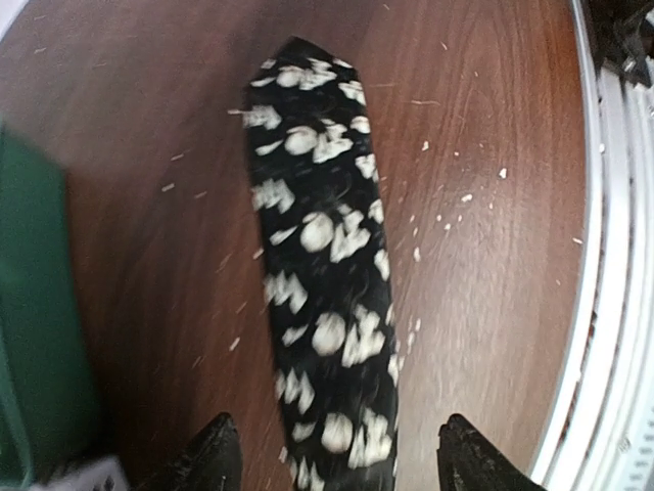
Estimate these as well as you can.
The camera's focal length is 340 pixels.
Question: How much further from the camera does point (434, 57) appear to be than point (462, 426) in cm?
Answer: 13.1 centimeters

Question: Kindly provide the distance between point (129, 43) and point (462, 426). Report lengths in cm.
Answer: 35.1 centimeters

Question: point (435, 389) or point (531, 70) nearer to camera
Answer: Point (435, 389)

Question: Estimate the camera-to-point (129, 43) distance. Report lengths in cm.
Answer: 22.7 centimeters

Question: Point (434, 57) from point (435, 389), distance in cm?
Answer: 22.0 centimeters

